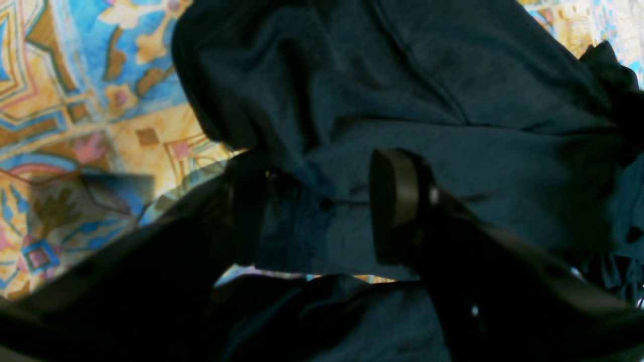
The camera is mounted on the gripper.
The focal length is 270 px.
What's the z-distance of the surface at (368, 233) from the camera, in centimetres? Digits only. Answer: 15.7
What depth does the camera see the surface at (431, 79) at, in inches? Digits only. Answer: 6.4
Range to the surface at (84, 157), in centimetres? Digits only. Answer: 11.8
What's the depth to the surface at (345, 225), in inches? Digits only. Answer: 6.0
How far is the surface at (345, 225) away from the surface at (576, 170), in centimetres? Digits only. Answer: 20.1
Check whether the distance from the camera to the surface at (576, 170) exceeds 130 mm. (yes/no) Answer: yes
